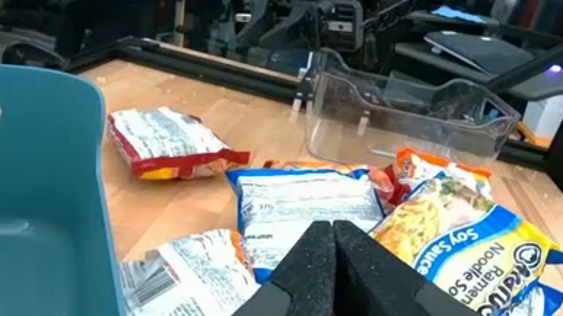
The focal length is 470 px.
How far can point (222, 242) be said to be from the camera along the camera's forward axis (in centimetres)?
31.2

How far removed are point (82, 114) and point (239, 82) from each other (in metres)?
0.469

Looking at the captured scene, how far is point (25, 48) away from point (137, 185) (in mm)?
329

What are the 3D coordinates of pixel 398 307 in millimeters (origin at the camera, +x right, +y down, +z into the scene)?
(16, 21, 66)

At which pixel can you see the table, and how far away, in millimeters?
(269,109), 723 millimeters

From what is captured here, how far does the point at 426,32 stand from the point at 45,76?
40.36 inches

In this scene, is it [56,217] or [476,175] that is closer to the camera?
[56,217]

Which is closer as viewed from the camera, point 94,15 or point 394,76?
point 394,76

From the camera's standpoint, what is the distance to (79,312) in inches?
11.33

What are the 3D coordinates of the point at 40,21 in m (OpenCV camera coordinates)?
(-1.752, -0.995, 3.411)

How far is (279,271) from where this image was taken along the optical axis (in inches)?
3.08

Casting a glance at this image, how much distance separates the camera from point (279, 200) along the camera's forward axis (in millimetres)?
397

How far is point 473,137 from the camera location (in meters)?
0.586

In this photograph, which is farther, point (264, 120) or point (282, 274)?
point (264, 120)

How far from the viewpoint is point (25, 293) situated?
0.297 metres

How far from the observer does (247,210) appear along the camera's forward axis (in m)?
0.388

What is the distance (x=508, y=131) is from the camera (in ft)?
1.926

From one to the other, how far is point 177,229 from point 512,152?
1.899 feet
